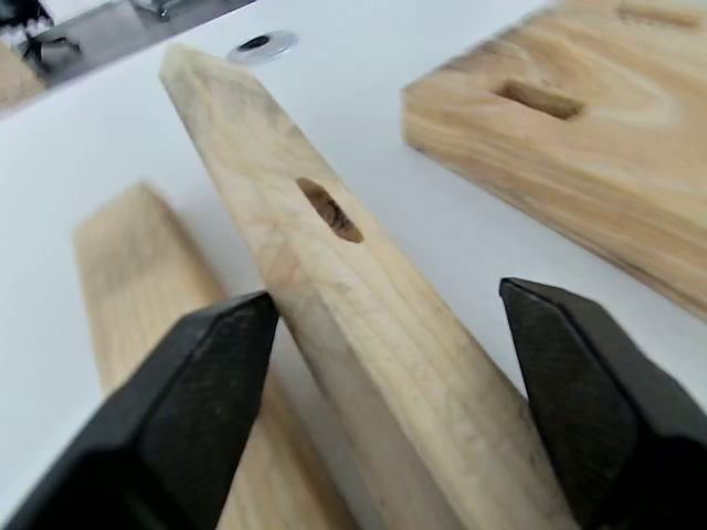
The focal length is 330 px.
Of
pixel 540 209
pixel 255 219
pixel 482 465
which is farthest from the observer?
pixel 540 209

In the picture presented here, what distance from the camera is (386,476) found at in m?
0.068

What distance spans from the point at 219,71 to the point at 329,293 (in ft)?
0.396

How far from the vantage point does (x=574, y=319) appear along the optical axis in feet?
0.212

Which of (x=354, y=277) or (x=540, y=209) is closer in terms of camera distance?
(x=354, y=277)

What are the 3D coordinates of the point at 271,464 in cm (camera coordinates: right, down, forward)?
(-2.5, 4.7, 8.7)

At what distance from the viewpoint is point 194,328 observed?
6.7 cm

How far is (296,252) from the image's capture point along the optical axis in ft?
0.283

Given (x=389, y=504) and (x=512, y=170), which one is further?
(x=512, y=170)

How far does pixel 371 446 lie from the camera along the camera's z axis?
0.070 m

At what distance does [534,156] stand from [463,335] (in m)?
0.084

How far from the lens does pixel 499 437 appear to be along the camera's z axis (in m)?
0.069

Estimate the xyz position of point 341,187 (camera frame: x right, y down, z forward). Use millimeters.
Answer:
(-9, -33, 115)

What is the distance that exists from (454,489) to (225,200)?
10.0cm

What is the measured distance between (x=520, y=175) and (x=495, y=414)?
10.2cm

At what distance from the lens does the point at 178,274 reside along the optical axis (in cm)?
12.0

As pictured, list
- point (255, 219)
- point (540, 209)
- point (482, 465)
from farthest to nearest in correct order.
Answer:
point (540, 209)
point (255, 219)
point (482, 465)

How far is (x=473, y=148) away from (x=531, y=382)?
0.361ft

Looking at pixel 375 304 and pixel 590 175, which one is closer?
pixel 375 304

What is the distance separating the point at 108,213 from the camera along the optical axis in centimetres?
14.7

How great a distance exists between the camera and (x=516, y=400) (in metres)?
0.076

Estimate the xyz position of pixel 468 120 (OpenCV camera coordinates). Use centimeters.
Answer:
(4.3, -7.0, 14.4)

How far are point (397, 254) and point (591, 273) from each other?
0.255 ft
